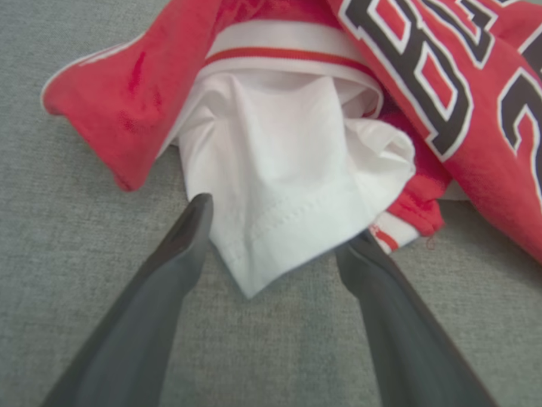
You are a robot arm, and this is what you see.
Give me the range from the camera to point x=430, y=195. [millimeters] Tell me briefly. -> Point x=430, y=195 is at a depth of 114 mm.
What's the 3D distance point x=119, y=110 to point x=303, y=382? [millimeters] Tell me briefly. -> From point x=119, y=110 to point x=303, y=382 it is 105 mm.
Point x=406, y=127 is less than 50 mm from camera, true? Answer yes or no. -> No
